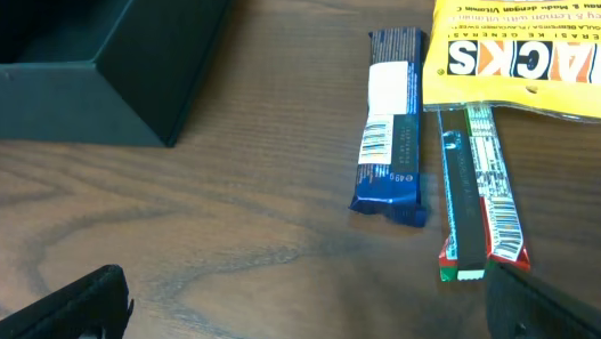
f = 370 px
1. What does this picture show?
A wood-grain tabletop with a few packaged snacks on the right, a dark box at the upper left, and dark gripper tips at the bottom corners.
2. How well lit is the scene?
It is fairly evenly lit, with the objects easy to make out.
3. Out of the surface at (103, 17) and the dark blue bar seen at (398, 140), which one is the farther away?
the surface at (103, 17)
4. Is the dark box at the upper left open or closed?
Open at the top
